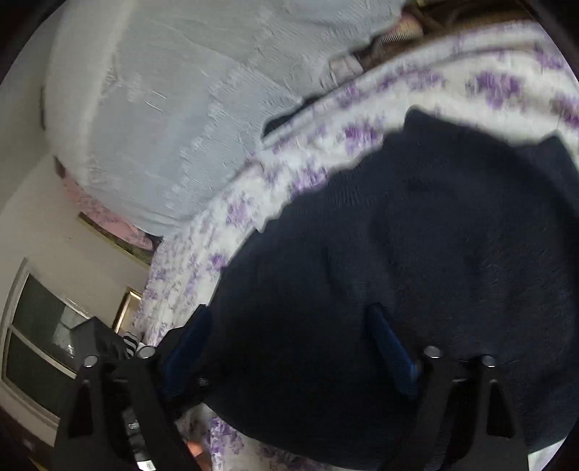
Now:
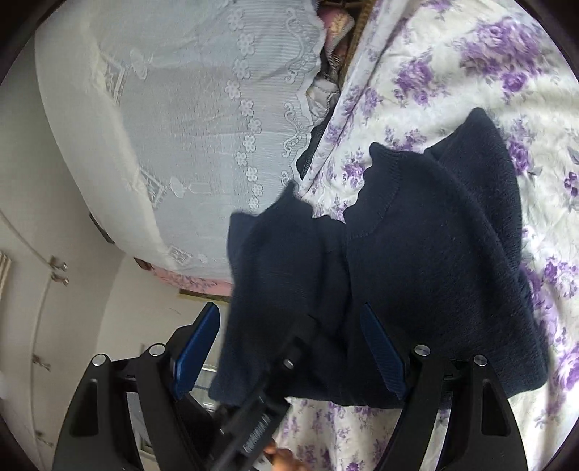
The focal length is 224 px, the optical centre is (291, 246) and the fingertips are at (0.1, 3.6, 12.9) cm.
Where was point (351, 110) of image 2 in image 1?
[390, 81]
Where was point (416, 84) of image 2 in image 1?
[497, 89]
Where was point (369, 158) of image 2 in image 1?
[394, 125]
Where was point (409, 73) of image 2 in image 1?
[495, 78]
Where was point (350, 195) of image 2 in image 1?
[339, 160]
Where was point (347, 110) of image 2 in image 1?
[387, 80]
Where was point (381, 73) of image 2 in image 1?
[454, 66]
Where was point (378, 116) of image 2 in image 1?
[430, 93]
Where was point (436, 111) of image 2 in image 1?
[507, 117]
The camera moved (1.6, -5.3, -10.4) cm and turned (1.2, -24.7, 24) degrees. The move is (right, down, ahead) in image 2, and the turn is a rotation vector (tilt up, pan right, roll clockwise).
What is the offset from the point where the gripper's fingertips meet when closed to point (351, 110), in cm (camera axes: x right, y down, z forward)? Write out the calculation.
In image 1: (390, 81)
Lens distortion: too large to triangulate
Depth by eye: about 24.3 cm
Right of the camera: about 7.8 cm
Down from the camera: about -17.6 cm
Offset = (right, down, depth) - fingertips = (7.8, -17.6, 24.3) - (0.1, 3.6, 12.9) = (7.7, -21.2, 11.4) cm
Between the fingers? no
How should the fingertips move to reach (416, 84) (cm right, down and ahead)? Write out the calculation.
In image 1: (497, 89)
Lens distortion: too large to triangulate
Depth by eye: about 12.7 cm
Right of the camera: about 10.4 cm
Down from the camera: about -13.5 cm
Offset = (right, down, depth) - fingertips = (10.4, -13.5, 12.7) - (0.1, 3.6, 12.9) = (10.3, -17.1, -0.2) cm
Between the fingers? no
